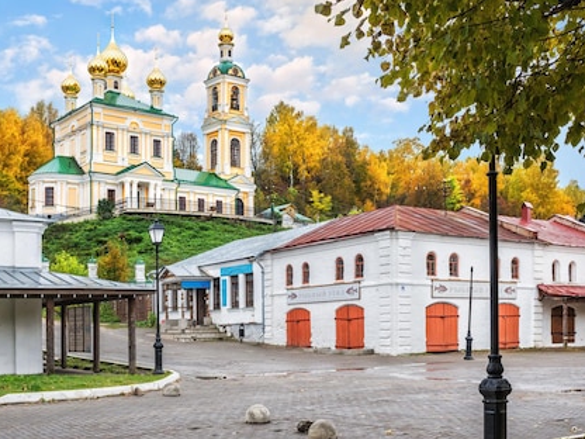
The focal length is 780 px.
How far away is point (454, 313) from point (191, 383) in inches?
648

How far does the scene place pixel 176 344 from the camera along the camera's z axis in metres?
36.7

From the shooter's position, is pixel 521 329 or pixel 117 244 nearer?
pixel 521 329

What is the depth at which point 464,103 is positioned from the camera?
242 inches

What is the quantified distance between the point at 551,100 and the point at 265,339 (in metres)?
32.1

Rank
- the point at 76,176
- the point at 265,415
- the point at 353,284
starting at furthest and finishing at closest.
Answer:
the point at 76,176 > the point at 353,284 > the point at 265,415

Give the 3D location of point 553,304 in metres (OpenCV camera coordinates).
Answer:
(12.31, 4.02, 37.67)

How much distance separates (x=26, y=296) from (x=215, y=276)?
23689 mm

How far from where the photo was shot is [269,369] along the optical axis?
81.9 feet

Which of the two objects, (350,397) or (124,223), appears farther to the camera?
(124,223)

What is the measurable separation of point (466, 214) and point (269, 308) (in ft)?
36.5

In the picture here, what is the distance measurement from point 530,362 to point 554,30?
21012mm

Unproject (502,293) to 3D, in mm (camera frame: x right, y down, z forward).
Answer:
(9282, 3262, 35122)

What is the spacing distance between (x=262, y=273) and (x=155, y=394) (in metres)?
21.5

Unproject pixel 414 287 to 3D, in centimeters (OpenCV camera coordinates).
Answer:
(491, 276, 3191)

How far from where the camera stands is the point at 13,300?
20654 millimetres

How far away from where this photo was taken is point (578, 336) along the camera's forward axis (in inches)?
1528

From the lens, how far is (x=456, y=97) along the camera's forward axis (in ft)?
21.9

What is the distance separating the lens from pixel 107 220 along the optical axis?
7072cm

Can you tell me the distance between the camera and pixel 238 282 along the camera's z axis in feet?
133

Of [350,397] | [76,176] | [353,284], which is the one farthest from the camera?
[76,176]

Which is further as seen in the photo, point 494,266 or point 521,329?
point 521,329

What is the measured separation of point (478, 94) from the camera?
253 inches
